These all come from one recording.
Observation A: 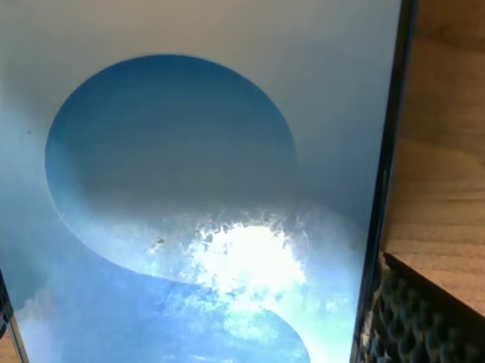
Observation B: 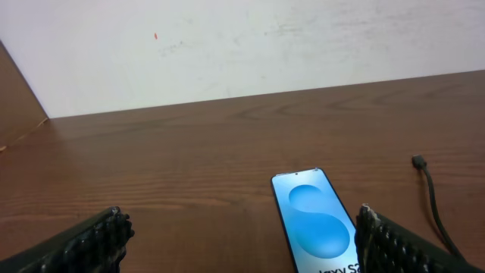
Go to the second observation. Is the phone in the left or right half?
Right.
